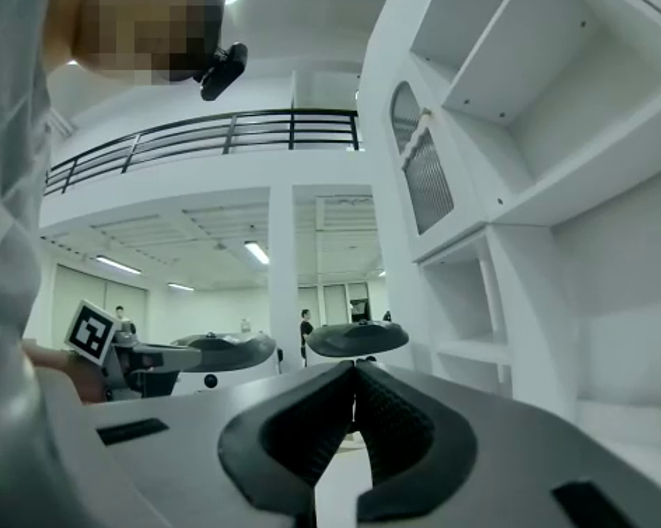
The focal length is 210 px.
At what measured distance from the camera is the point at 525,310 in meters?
0.28

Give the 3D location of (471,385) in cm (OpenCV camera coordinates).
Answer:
(39.2, 35.6, 48.3)

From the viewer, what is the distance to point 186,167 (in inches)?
65.61

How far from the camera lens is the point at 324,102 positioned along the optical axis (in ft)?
8.39

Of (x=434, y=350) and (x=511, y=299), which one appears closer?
(x=511, y=299)

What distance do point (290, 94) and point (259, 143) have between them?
965 millimetres

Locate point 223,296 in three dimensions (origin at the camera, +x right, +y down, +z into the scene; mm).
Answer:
(-2195, 655, 4186)

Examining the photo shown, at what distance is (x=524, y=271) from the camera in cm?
29.7

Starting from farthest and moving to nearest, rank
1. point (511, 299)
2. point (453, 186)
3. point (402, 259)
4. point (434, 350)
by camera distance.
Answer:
point (402, 259) > point (434, 350) > point (453, 186) > point (511, 299)

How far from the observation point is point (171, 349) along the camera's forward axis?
0.819ft

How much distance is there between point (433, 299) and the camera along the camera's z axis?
0.53m

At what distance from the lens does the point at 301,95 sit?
8.229 ft

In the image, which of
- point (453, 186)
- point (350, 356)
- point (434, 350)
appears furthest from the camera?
point (350, 356)

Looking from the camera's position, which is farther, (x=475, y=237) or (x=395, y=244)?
(x=395, y=244)

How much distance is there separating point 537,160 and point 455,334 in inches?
19.52

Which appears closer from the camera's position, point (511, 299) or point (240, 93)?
point (511, 299)

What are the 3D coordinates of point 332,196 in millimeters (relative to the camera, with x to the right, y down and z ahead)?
(11, -603, 1862)

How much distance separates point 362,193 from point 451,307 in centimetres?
148.0

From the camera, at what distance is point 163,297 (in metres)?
4.08

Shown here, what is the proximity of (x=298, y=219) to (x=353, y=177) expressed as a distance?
777 millimetres

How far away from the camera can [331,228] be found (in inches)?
99.28

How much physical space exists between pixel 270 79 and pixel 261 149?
132.8cm

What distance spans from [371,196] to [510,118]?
149.4 cm
